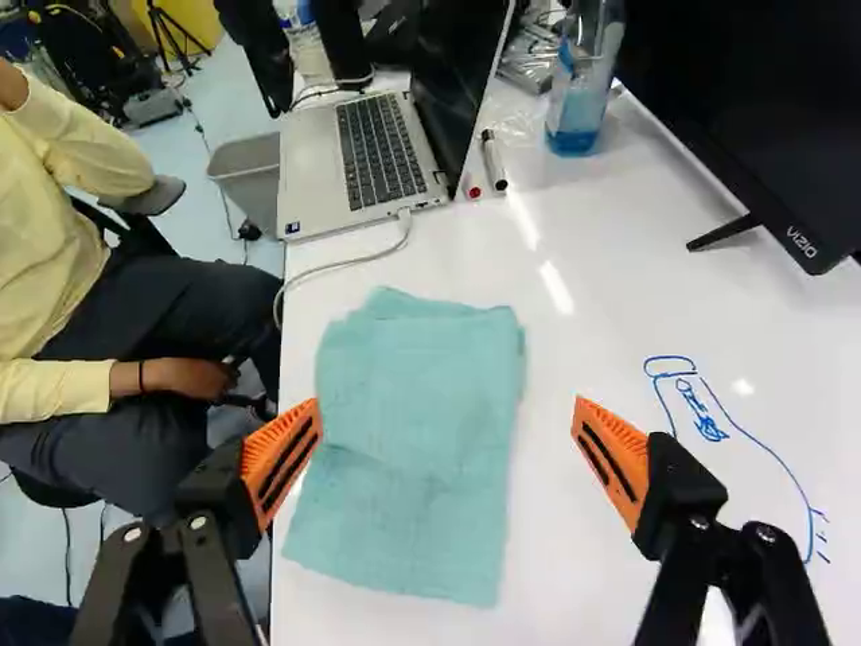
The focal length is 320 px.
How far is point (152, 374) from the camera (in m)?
0.549
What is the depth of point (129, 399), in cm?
54.0
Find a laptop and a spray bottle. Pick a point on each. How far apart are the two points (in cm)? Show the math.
Laptop: at (370, 154), depth ≈ 46.6 cm
Spray bottle: at (579, 81), depth ≈ 37.1 cm
Offset in the image plane ≈ 26.6 cm
Depth offset = 46.6 - 37.1 = 9.5 cm
Straight-line distance = √(offset in the image plane² + depth offset²) = √(26.6² + 9.5²) = 28.2 cm
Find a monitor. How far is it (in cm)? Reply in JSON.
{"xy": [767, 109], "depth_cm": 26.5}
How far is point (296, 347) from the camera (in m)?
0.330
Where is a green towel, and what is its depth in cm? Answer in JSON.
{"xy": [410, 451], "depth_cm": 25.1}
